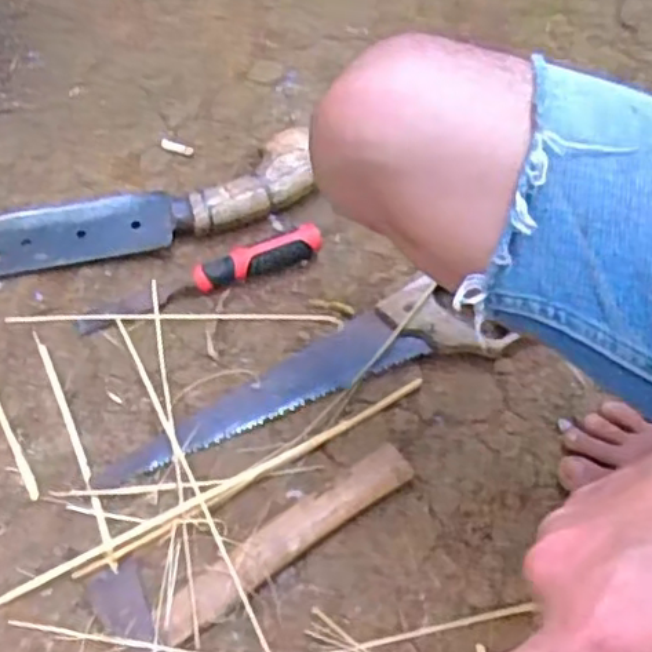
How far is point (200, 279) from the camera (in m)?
0.740
